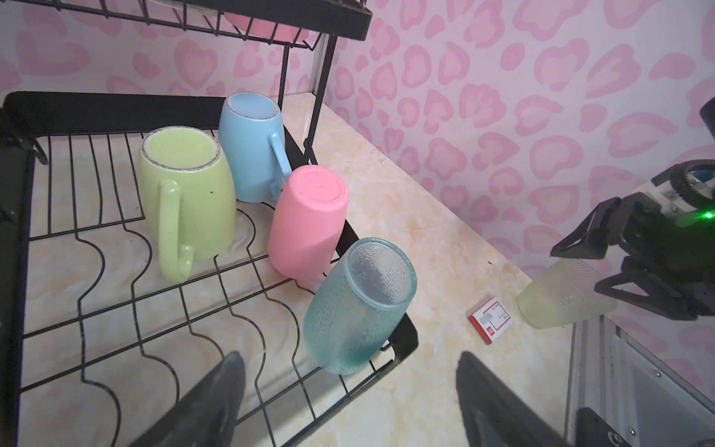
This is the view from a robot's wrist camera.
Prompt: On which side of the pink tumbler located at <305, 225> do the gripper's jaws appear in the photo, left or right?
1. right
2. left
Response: 1

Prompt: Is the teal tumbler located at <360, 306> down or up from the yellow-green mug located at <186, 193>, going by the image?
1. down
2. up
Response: 1

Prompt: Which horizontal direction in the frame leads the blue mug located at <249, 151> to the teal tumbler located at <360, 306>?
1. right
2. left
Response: 1

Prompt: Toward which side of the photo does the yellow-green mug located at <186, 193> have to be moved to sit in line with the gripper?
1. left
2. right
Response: 2

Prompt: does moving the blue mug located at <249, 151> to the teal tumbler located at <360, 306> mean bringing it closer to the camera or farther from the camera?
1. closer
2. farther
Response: 1

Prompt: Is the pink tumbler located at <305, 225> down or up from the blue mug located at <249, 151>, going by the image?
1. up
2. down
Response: 2

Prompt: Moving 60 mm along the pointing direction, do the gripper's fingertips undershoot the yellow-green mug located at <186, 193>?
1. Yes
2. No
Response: 1

